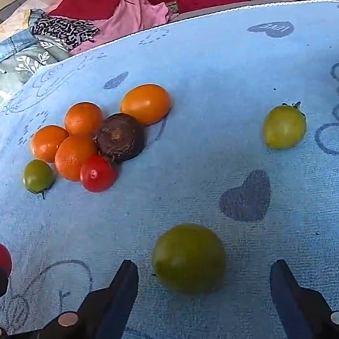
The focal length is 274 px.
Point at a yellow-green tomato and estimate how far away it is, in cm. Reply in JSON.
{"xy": [285, 126], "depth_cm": 15.8}
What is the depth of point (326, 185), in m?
0.147
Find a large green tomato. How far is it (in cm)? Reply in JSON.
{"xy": [189, 257], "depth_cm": 11.6}
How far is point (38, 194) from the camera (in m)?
0.219
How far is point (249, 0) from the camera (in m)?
2.395
